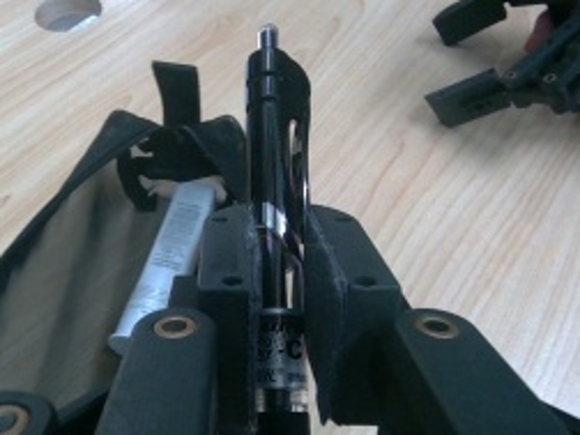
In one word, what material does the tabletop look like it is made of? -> Wood
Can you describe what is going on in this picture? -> A black gripper is holding a black pen upright between its two jaws, above a light wooden table. To the left is a dark open pouch with a pale tube at its opening. Part of another black device with jaws shows at the top right.
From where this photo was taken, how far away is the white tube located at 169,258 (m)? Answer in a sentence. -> From the lens, the white tube located at 169,258 is about 0.219 metres away.
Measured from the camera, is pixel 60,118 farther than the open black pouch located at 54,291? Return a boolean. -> true
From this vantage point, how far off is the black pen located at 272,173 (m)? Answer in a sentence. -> Along the camera's viewing axis, the black pen located at 272,173 is 0.112 metres out.
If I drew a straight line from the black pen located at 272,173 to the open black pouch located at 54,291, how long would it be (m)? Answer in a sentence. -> The distance of the black pen located at 272,173 from the open black pouch located at 54,291 is about 0.164 metres.
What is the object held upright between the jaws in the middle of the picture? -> A black pen
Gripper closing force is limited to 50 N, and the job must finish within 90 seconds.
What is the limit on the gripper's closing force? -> 50 N
